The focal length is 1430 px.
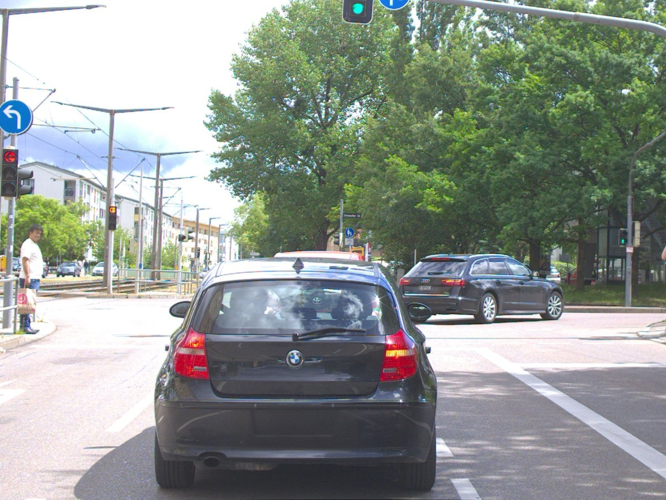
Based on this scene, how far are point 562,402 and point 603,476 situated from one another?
14.7ft

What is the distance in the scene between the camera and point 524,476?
31.3 feet

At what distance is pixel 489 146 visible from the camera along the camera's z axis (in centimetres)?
6041

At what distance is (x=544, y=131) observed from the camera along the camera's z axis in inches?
2055

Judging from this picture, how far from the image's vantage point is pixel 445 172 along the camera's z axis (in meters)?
60.3

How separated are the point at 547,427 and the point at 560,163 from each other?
3992 cm

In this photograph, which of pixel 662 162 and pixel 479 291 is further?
pixel 662 162

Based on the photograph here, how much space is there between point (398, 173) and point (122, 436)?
2199 inches

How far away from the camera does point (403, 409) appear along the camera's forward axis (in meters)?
7.92

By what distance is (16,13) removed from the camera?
48212mm

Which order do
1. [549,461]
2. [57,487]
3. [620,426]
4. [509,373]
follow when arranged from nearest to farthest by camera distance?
[57,487]
[549,461]
[620,426]
[509,373]

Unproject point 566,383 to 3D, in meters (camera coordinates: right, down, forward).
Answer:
(2.62, 1.49, 15.97)

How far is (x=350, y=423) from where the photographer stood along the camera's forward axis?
7.87 metres

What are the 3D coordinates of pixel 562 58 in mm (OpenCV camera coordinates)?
(8442, -6989, 52360)

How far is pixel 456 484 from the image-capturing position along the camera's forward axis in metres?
9.22

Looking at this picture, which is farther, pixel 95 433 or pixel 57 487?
pixel 95 433

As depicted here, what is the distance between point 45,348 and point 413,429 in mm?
13338

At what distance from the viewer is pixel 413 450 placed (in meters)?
7.89

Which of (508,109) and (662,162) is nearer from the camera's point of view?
(662,162)

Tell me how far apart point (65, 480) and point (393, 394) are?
2.47 meters

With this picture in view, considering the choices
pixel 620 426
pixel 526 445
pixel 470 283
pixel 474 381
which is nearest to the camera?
pixel 526 445

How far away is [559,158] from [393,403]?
44545 mm

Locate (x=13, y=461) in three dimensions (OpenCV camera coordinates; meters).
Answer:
(-2.22, 1.46, 9.94)
